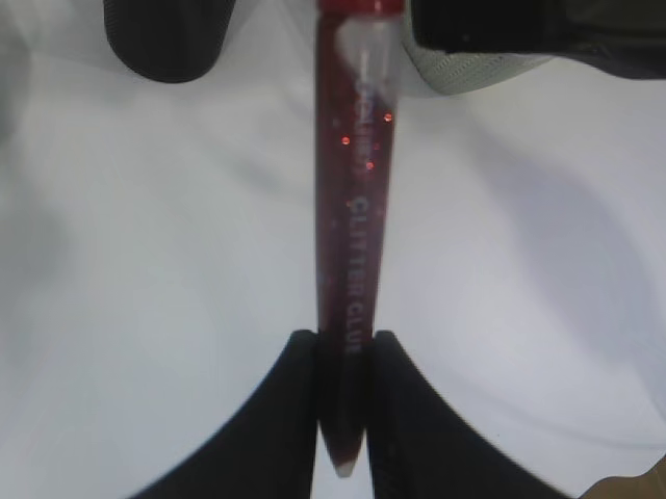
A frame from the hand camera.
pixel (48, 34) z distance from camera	341 mm
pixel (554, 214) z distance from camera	477 mm
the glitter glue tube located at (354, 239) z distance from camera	92 mm
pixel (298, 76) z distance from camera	406 mm
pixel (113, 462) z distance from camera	302 mm
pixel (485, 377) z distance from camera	411 mm
